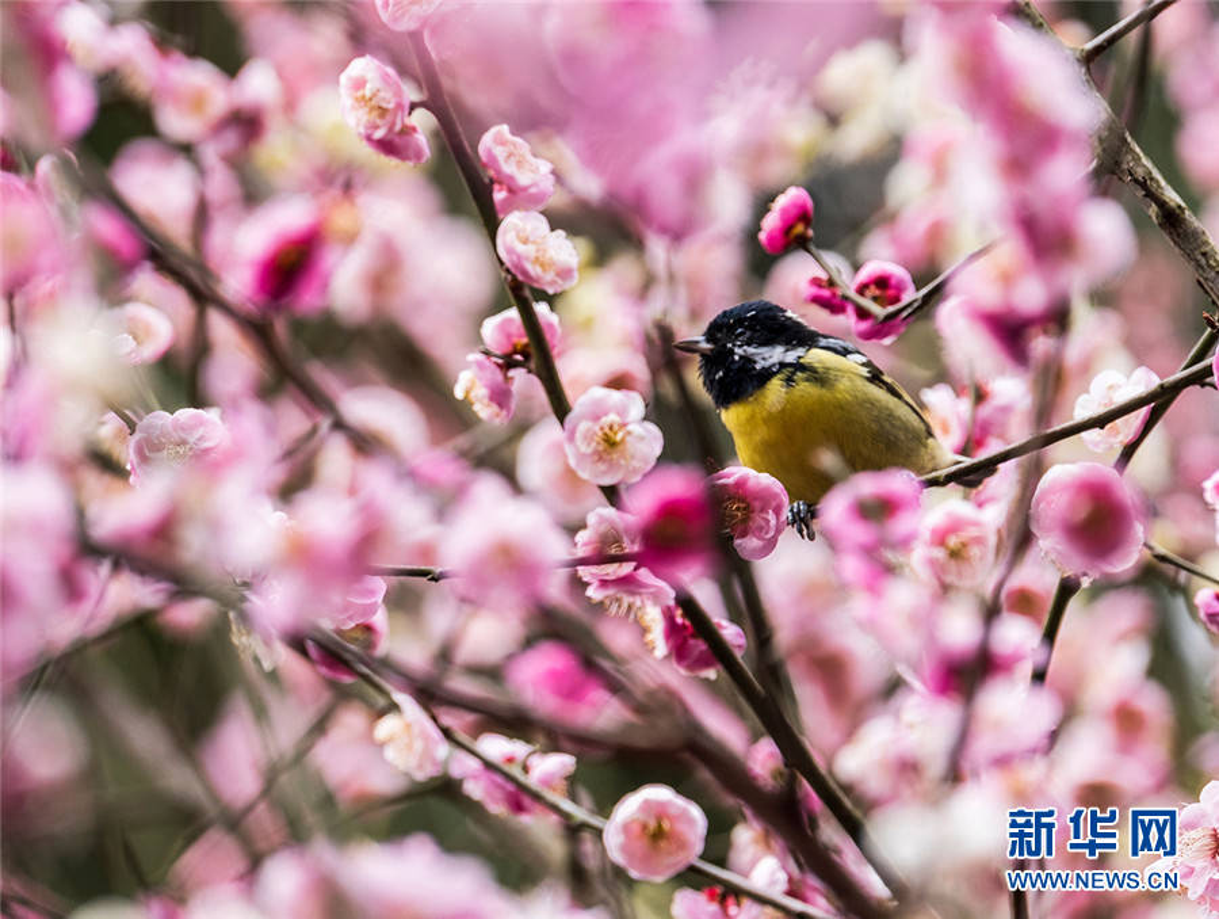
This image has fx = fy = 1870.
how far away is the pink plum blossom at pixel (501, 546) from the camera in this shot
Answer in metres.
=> 0.361 metres
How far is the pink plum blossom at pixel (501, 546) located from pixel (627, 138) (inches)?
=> 3.2 inches
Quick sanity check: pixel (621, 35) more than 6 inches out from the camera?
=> yes
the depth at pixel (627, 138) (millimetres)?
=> 335 millimetres
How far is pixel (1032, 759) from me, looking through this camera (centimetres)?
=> 43.2 centimetres
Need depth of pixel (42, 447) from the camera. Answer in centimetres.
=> 36.5 centimetres
